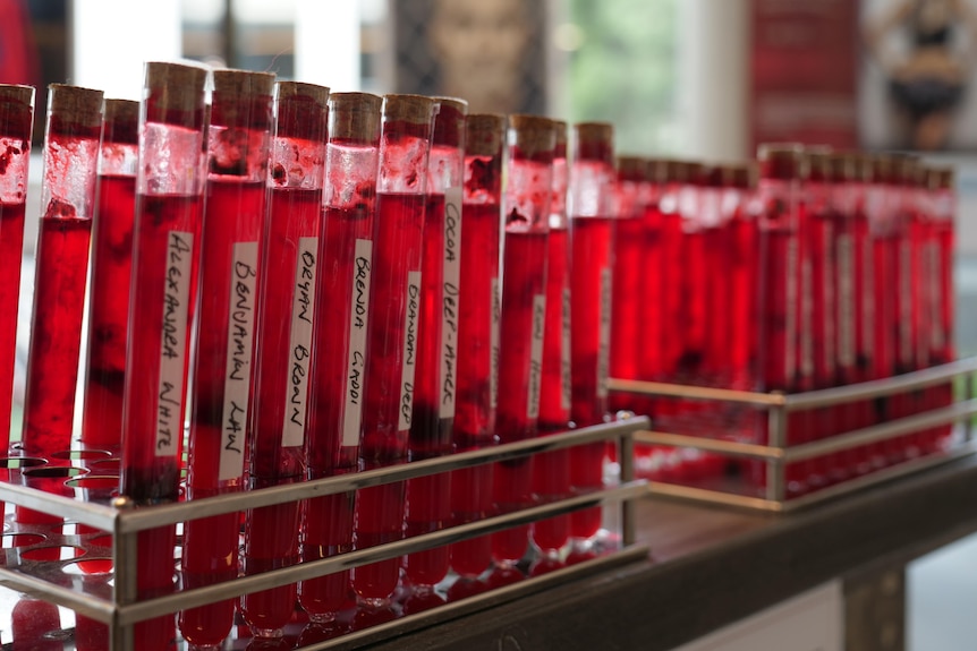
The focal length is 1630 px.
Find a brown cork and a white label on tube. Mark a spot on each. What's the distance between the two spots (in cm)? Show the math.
Brown cork: at (176, 85), depth ≈ 54.5 cm
White label on tube: at (238, 358), depth ≈ 56.1 cm
Difference across the image ≈ 9.4 cm
Depth difference = 56.1 − 54.5 = 1.6 cm
Distance = √(difference across the image² + depth difference²) = √(9.4² + 1.6²) = 9.5 cm
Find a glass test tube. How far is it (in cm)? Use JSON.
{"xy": [286, 344], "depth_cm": 57.9}
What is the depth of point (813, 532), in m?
0.837
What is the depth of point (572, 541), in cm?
73.0
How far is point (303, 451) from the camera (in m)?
0.587
